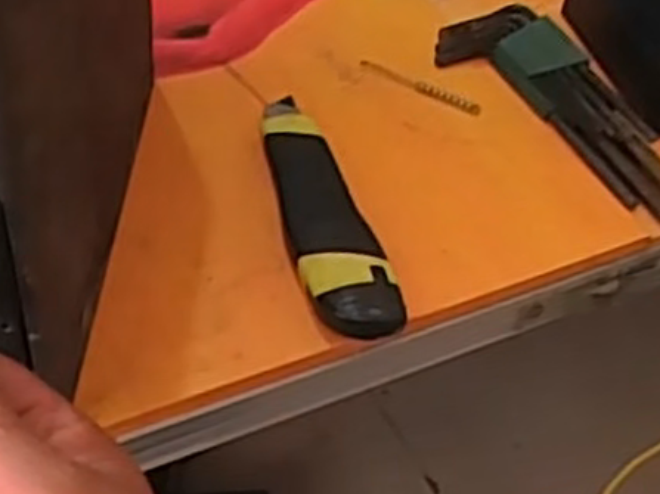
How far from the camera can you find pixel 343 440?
1.08 meters

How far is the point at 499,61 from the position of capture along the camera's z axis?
1.966ft

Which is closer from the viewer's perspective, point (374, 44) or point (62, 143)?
point (62, 143)

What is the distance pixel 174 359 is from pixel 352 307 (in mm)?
79

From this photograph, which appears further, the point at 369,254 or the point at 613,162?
the point at 613,162

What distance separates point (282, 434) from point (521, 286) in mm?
614

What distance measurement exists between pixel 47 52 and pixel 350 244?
0.19 metres

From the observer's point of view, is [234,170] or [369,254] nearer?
[369,254]

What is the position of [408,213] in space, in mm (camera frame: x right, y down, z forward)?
(38, -16, 532)

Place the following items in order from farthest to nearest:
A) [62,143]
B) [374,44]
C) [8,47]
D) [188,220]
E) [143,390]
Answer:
[374,44], [188,220], [143,390], [62,143], [8,47]

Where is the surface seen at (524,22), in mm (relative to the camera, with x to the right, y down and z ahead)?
(106, -123, 610)

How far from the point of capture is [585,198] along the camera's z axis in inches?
21.41

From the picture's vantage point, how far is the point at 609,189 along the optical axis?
1.808 ft

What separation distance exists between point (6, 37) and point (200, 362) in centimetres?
19.4

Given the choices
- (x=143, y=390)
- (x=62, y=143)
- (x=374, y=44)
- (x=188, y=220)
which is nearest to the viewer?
(x=62, y=143)

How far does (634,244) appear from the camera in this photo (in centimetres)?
53.3

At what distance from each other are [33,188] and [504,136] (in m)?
0.30

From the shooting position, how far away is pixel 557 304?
538mm

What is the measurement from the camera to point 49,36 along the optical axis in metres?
0.34

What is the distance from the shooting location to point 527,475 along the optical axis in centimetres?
102.5

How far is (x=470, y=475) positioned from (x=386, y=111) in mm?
567

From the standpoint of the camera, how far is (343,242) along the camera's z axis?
19.15 inches

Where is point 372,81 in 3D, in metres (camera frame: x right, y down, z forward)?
(0.023, -0.089, 0.591)
